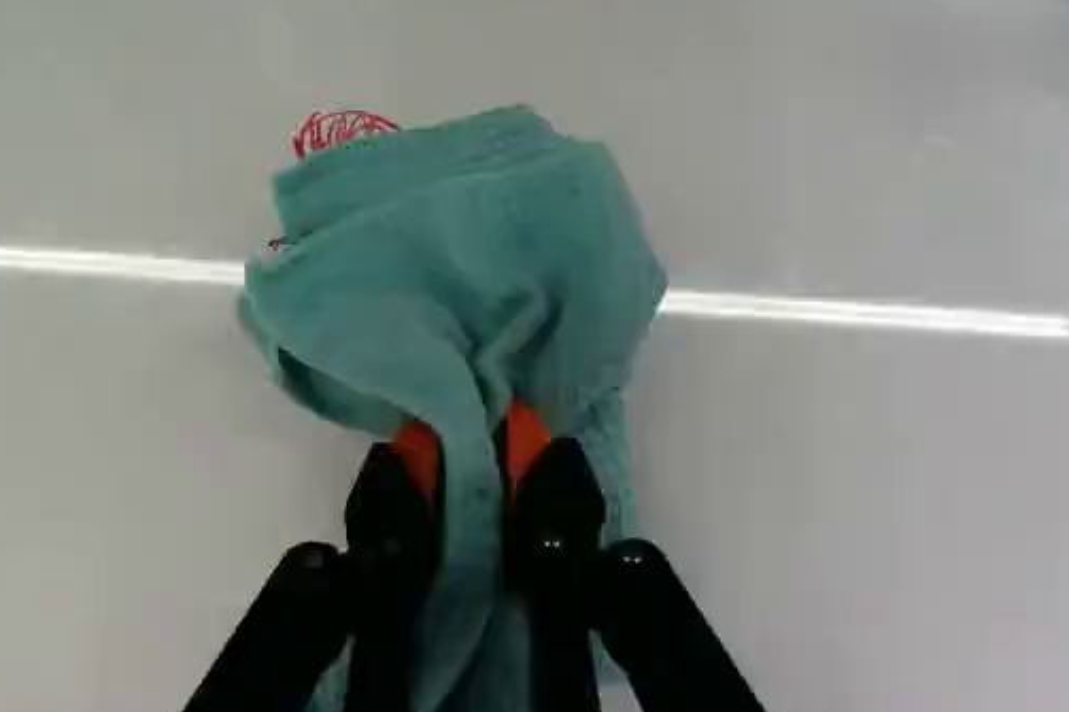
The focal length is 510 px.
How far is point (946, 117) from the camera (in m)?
0.255
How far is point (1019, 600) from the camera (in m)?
0.195
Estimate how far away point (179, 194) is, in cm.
24.5
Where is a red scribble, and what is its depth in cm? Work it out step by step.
Position in the image: (332, 122)
Opposite edges: (293, 139), (377, 115)
Size in pixels = √((377 − 293)² + (139 − 115)²) = 87 px
Physical size ≈ 4.4 cm
Distance from the camera = focal length × physical size / size in pixels = 510 × 4.4 / 87 = 25.8 cm
